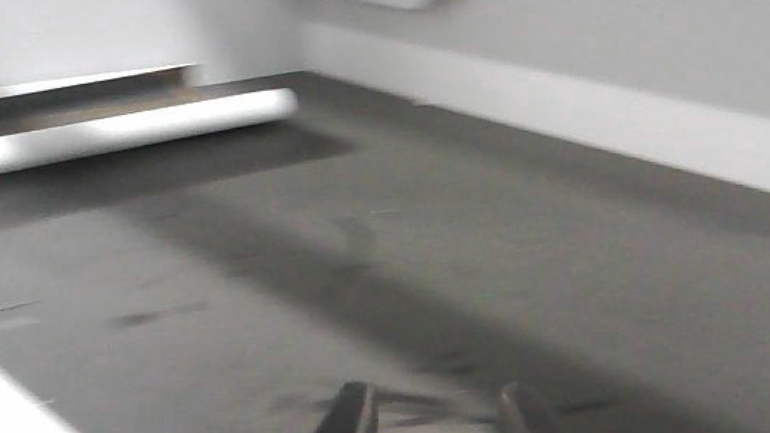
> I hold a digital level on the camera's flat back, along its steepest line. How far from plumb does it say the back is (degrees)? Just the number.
24
